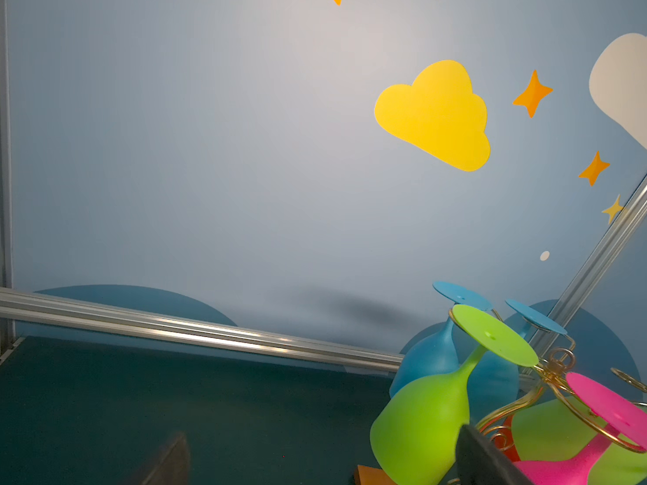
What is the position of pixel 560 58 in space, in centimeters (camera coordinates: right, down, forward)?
(39.0, -28.1, 51.3)

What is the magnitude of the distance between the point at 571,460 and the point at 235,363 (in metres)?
0.501

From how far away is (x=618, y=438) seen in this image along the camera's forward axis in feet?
0.583

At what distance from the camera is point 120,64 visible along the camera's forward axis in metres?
0.382

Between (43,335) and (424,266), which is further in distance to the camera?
(424,266)

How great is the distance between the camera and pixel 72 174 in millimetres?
407

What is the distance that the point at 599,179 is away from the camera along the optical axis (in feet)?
2.058

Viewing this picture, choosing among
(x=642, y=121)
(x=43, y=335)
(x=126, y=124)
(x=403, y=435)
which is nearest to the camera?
(x=403, y=435)

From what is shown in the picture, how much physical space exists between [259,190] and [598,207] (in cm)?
72.8

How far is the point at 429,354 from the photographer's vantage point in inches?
14.04

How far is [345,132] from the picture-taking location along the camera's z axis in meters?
0.480

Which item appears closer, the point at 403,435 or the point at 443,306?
the point at 403,435

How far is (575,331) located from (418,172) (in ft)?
2.016

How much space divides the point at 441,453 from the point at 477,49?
52.4 cm

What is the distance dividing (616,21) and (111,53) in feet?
2.468

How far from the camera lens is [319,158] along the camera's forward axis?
0.485 metres

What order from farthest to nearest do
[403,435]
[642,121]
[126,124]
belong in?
[642,121] > [126,124] > [403,435]

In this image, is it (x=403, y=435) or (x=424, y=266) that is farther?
(x=424, y=266)

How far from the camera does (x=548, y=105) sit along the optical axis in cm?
54.0

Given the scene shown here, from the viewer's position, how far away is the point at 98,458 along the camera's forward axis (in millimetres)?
340

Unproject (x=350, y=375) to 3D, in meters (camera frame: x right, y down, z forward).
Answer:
(0.060, 0.285, 0.647)

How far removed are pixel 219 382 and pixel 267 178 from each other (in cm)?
33.7

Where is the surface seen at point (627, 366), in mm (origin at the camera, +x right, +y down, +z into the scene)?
(685, 261, 646)
